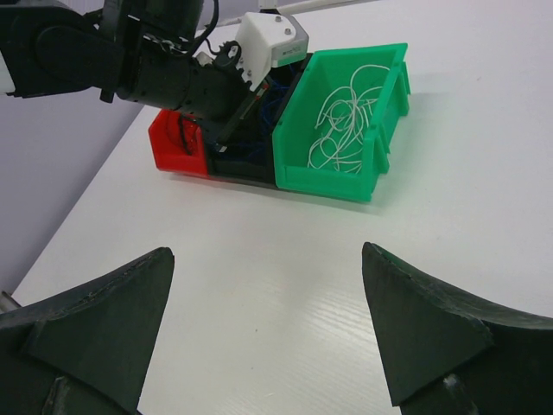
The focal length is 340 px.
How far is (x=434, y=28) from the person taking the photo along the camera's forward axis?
0.484m

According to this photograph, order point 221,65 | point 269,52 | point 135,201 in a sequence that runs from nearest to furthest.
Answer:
point 269,52, point 221,65, point 135,201

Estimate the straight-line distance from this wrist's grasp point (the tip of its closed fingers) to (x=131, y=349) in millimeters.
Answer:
64

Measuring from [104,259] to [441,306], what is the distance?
560mm

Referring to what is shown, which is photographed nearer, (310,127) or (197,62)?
(197,62)

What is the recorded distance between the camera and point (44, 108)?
2.016ft

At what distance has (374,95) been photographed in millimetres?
426

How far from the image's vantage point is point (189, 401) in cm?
35.9

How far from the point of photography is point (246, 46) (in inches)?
12.86

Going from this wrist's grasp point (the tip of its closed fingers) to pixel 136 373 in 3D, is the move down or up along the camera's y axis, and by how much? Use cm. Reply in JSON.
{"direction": "down", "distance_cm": 3.4}

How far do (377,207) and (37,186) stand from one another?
2.012 feet

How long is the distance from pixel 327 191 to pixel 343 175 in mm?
28

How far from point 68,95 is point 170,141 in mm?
262

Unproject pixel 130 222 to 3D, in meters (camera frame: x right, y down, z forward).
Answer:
(-0.242, 0.021, 0.559)

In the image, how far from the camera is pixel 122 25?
253 mm

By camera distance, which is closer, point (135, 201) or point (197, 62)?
point (197, 62)

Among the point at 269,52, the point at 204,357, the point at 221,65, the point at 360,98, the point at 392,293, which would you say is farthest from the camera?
the point at 360,98

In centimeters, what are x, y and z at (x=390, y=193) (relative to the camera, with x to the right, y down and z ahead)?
(12.6, -1.9, 38.1)

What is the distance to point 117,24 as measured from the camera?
0.251m

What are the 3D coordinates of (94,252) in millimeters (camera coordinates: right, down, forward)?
(-304, 70, 561)

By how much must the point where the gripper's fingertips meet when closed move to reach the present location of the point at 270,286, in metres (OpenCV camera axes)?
(-0.004, 0.068, 0.239)

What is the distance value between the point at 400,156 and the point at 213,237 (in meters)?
0.259

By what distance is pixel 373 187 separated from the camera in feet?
1.255

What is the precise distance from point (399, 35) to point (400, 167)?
24.5 centimetres

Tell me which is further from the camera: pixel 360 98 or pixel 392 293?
pixel 360 98

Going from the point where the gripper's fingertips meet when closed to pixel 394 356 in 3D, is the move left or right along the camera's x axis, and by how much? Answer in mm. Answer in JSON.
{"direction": "right", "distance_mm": 43}

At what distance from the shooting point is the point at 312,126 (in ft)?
1.460
